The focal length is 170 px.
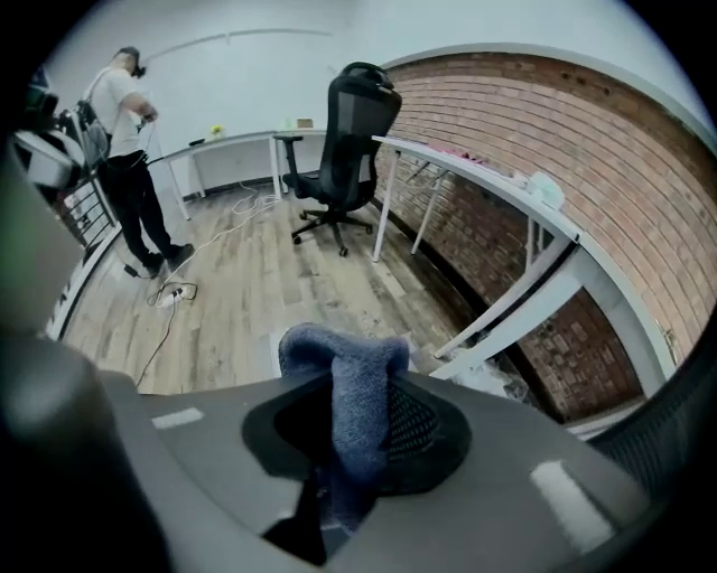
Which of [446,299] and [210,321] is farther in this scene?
[446,299]

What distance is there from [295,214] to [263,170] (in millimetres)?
1242

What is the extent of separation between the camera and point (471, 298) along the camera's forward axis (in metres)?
0.99

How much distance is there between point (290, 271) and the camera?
102.3 cm

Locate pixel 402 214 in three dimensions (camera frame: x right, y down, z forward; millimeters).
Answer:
(363, -646, 1442)

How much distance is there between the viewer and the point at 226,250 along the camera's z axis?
42.74 inches

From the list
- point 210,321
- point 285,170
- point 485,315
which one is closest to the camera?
point 485,315

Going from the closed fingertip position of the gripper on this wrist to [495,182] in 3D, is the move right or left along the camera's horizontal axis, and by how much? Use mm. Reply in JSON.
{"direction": "right", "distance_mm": 297}

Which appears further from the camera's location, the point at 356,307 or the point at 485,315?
the point at 356,307

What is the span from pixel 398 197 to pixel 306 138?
155.7 centimetres

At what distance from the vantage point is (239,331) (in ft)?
2.37

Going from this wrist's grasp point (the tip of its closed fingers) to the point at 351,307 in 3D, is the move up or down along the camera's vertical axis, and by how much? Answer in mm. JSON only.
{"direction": "down", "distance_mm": 63}

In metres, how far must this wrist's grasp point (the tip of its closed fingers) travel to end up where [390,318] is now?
0.81

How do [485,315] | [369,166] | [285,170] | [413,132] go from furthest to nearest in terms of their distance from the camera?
[285,170] → [413,132] → [369,166] → [485,315]

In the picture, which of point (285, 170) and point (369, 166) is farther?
point (285, 170)

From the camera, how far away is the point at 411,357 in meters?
0.76

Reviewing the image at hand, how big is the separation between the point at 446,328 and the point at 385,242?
810mm

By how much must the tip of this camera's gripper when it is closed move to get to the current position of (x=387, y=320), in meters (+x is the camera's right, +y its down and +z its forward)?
(0.137, 0.132, 0.773)

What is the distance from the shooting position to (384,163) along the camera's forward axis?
4.811 feet

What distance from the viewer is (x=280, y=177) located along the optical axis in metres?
1.66

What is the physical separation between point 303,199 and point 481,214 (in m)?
1.74

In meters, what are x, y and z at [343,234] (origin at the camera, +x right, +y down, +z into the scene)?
(-0.157, -0.424, 1.359)

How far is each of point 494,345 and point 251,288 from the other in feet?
3.79

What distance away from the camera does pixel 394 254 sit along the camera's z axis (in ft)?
4.14

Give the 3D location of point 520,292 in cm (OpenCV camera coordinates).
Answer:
(43.6, 1.9, 36.8)

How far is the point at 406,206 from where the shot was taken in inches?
54.26

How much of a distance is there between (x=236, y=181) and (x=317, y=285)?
228.2 centimetres
